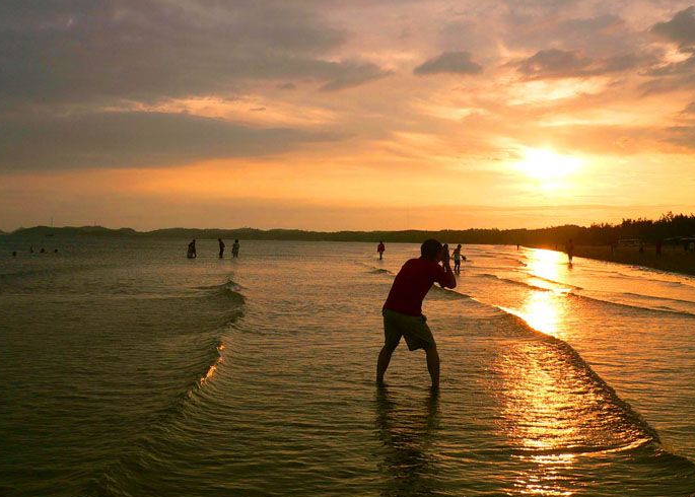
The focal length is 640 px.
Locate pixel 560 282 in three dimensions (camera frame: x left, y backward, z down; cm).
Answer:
(-1209, -3593, 193)

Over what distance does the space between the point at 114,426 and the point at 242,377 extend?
2.94 metres

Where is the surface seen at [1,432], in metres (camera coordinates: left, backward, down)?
(4.05, -7.57, 2.16)

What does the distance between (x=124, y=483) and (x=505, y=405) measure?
16.4 feet

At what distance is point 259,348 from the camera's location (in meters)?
13.5

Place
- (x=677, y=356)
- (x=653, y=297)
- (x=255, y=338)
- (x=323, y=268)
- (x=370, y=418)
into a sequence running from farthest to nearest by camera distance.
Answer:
(x=323, y=268), (x=653, y=297), (x=255, y=338), (x=677, y=356), (x=370, y=418)

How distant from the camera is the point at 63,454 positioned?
22.1ft

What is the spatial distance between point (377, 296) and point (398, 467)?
19.7m

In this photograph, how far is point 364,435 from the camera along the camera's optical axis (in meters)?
7.24

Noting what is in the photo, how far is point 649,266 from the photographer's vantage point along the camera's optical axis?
169ft

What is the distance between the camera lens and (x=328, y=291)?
28589mm

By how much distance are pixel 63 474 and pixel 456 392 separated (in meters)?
5.37

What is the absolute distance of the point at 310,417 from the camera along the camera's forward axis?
26.4ft

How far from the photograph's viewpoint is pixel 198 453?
6.73 m

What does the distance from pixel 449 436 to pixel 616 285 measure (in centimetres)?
2883

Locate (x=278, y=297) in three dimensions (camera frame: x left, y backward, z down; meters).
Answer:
(2.75, -25.56, 1.97)

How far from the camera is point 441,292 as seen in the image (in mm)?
27856

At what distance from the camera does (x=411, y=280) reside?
8.85 m

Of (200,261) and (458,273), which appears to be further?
(200,261)

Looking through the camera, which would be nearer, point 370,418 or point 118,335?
point 370,418

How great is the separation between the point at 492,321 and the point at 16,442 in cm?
1346

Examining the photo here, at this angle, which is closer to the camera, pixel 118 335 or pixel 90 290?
pixel 118 335

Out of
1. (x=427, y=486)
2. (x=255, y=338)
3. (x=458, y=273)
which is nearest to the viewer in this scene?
(x=427, y=486)
